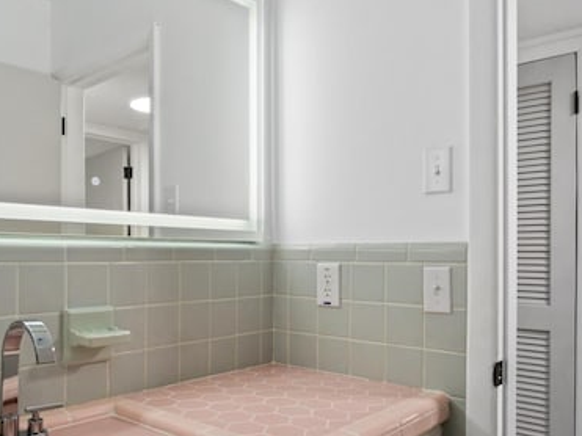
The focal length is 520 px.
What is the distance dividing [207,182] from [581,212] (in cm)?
173

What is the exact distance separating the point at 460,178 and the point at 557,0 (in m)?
1.38

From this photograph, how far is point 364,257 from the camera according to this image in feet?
4.84

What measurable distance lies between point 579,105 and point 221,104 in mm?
1695

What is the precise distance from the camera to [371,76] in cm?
151

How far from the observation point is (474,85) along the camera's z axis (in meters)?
1.33

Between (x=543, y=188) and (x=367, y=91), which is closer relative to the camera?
(x=367, y=91)

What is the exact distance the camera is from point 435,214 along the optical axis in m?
1.38

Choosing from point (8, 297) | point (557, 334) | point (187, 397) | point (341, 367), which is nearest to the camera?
point (8, 297)

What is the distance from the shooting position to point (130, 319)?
4.02 ft

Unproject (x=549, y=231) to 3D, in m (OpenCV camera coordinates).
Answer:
(1.15, 0.06, 2.46)

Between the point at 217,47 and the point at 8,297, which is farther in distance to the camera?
the point at 217,47

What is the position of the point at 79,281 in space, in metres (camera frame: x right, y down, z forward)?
(-0.48, 0.14, 1.12)

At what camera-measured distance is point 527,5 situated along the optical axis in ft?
7.64

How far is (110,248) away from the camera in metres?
1.20

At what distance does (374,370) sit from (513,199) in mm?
565

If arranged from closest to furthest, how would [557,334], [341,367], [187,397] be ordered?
1. [187,397]
2. [341,367]
3. [557,334]

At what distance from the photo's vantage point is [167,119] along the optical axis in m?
1.42

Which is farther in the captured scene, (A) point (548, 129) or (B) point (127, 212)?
(A) point (548, 129)

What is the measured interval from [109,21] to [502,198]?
3.43ft

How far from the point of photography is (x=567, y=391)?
2365mm

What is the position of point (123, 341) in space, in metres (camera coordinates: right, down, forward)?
(-0.39, 0.28, 1.15)

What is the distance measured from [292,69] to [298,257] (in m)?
0.60
